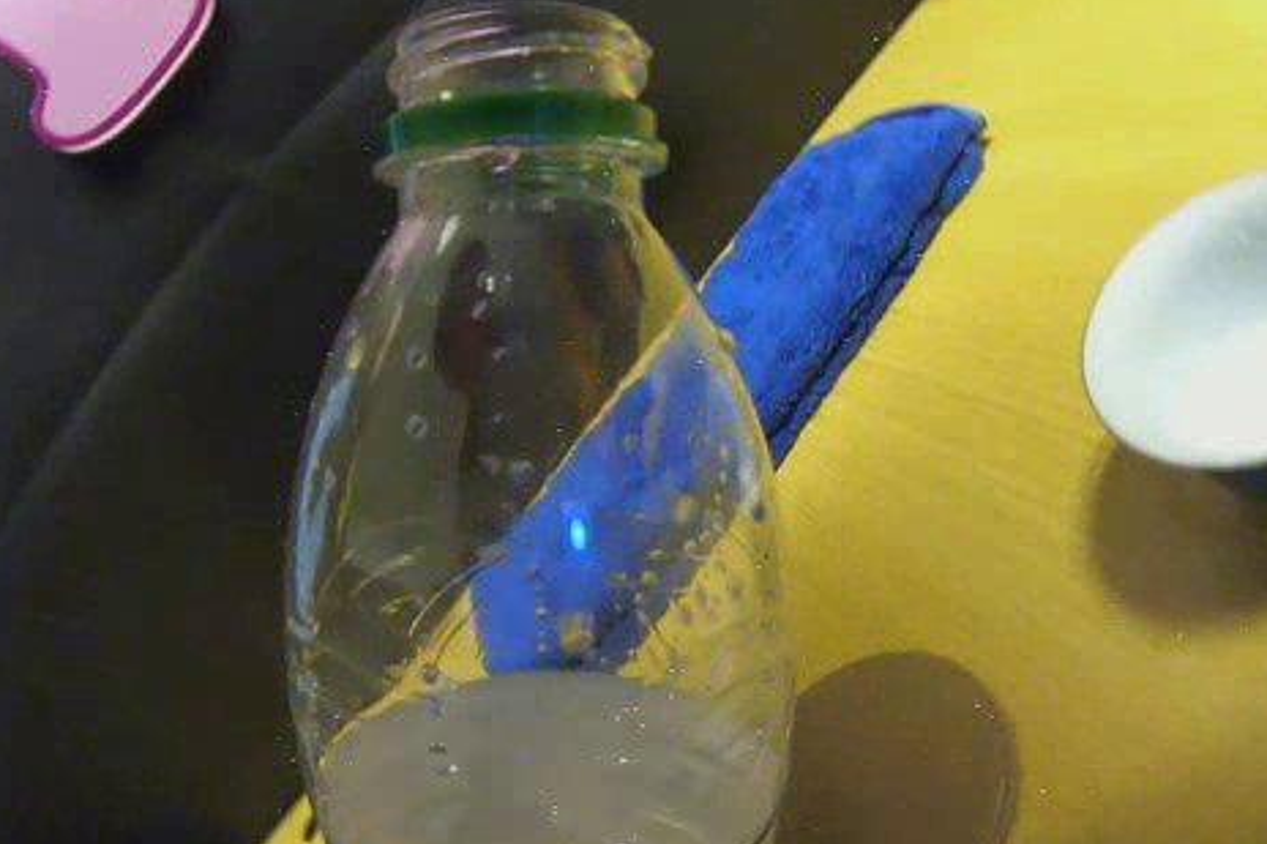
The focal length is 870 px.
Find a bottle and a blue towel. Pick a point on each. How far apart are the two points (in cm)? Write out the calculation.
Bottle: at (542, 626), depth: about 8.3 cm
Blue towel: at (602, 539), depth: about 8.4 cm
Difference across the image: about 1.1 cm
Depth difference = 8.4 - 8.3 = 0.1 cm
Straight-line distance = sqrt(difference across the image^2 + depth difference^2) = sqrt(1.1^2 + 0.1^2) = 1.1 cm
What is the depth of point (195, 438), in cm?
41.4
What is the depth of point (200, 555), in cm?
44.1
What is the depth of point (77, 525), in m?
0.408
